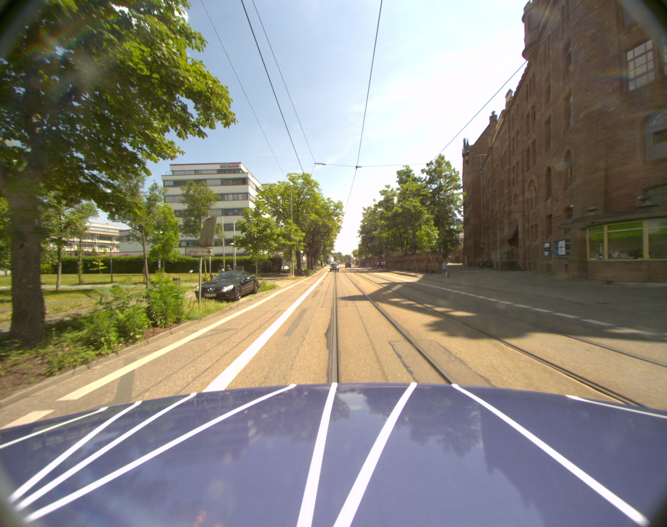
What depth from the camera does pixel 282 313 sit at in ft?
26.6

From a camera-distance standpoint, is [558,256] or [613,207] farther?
[558,256]

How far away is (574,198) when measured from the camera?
14.7 metres

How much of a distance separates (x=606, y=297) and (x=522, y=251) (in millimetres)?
17984

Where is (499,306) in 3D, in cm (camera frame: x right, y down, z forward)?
(581, 143, 827)

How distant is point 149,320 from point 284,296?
7.30m

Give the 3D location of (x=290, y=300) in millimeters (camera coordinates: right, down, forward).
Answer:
(-2108, 1635, 11087)

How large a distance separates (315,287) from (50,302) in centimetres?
1321

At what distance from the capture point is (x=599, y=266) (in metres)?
11.0

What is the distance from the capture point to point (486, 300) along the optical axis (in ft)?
31.9

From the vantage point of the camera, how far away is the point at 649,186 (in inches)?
460

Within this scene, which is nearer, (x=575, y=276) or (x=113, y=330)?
(x=113, y=330)

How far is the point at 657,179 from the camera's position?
450 inches

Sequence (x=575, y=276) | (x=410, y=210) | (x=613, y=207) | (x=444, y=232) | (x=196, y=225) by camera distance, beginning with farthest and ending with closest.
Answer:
(x=444, y=232) > (x=410, y=210) > (x=196, y=225) > (x=575, y=276) > (x=613, y=207)

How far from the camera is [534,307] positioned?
317 inches

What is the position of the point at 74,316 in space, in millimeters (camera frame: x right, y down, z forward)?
(-8979, 1719, 8071)

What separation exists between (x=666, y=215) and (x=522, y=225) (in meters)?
17.2

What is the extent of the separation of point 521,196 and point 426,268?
12.0 metres

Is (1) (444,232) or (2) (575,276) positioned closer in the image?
(2) (575,276)

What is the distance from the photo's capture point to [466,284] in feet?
53.4

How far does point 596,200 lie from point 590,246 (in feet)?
9.63

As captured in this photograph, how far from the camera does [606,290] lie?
10377 mm

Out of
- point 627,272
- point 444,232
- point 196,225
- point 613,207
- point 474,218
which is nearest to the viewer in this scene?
point 627,272
